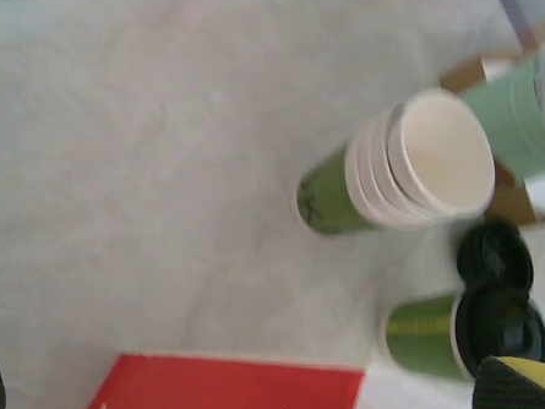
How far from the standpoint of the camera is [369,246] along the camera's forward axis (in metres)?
0.486

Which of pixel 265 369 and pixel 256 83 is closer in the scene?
pixel 265 369

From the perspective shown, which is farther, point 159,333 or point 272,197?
point 272,197

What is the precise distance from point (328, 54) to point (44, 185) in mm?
327

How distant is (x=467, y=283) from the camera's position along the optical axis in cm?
53.2

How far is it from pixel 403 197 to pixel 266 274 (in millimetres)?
146

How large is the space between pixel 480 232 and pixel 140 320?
36.6 centimetres

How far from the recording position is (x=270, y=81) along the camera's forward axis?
474 mm

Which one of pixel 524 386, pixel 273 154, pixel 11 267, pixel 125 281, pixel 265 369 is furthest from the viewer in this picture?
pixel 273 154

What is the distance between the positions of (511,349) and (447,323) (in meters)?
0.046

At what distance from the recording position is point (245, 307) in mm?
403

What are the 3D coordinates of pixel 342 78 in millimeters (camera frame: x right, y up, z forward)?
(75, 136, 525)

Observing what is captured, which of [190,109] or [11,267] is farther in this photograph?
[190,109]

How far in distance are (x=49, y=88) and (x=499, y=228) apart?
0.470 metres

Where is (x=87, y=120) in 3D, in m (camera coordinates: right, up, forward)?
(-0.148, 0.067, 0.372)

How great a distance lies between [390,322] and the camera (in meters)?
0.461

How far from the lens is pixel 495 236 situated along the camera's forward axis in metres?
0.542

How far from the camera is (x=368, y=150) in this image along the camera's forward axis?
347mm

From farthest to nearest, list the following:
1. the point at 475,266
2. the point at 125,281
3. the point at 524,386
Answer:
the point at 475,266
the point at 125,281
the point at 524,386

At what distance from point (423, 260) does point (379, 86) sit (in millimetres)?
198

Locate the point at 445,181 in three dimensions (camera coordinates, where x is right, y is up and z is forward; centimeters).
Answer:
(13.0, 1.7, 37.4)

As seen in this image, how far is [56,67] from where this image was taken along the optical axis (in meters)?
0.370

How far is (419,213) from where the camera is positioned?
33.8cm
